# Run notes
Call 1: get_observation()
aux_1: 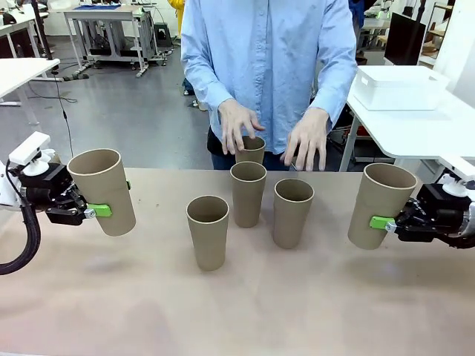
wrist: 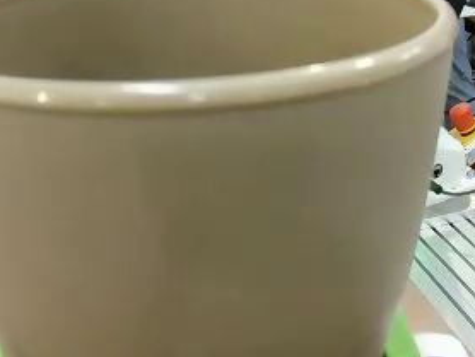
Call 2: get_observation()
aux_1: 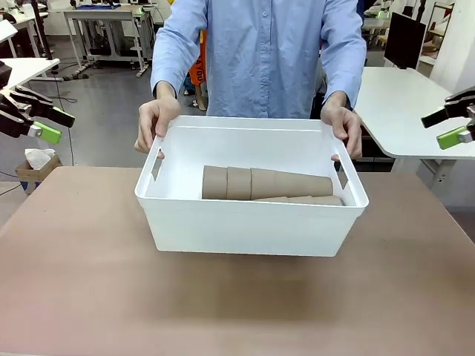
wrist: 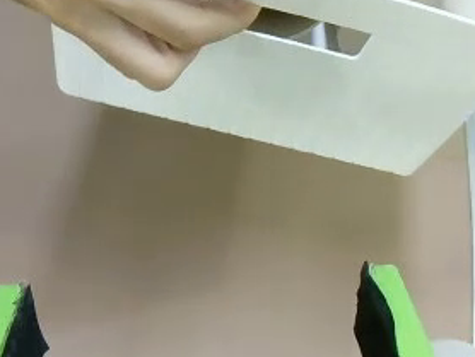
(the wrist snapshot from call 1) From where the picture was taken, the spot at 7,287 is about three inches away.
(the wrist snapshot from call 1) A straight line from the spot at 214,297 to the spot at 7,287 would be one inch long.
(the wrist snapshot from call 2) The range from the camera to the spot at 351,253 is twenty inches.
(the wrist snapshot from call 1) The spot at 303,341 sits three inches from the camera.
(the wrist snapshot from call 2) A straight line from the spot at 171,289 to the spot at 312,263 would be five inches long.
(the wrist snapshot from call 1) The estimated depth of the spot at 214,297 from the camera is three inches.
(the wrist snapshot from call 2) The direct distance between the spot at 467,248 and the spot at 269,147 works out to eight inches.
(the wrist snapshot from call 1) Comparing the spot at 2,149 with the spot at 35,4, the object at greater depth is the spot at 35,4.
